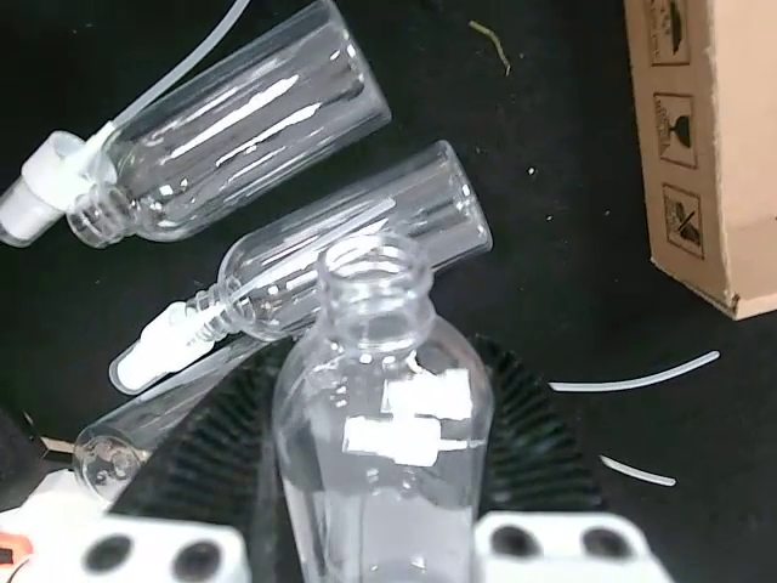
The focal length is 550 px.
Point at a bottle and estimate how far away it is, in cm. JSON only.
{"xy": [384, 403], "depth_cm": 10.5}
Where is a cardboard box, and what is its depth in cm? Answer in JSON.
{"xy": [702, 54], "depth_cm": 15.7}
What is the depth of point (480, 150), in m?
0.210
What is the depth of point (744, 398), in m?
0.258
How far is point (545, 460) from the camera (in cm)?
9.4
